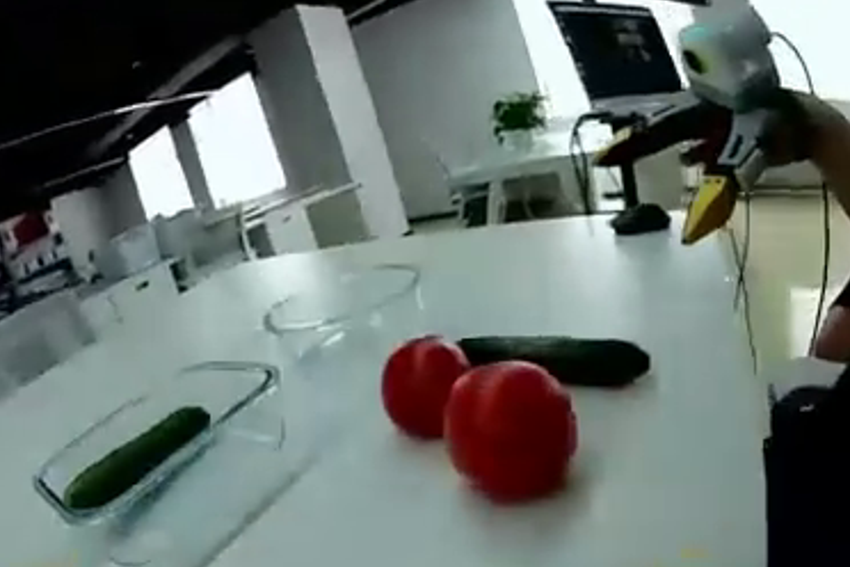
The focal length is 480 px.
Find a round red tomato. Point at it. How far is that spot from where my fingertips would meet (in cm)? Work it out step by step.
Where the fingertips would meet: at (359, 531), depth ≈ 12.4 cm
Round red tomato: at (512, 417), depth ≈ 22.3 cm
Forward = object depth − fingertip depth = 22.3 − 12.4 = 9.9 cm
Right of the fingertips ≈ 7.2 cm
Down from the fingertips ≈ -1.6 cm
Distance = √(forward² + right² + down²) = √(9.9² + 7.2² + (-1.6)²) = 12.3 cm
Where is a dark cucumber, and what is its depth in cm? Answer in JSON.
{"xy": [135, 458], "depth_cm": 33.3}
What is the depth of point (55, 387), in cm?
76.4
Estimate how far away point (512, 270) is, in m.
0.599
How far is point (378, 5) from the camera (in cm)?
436.1
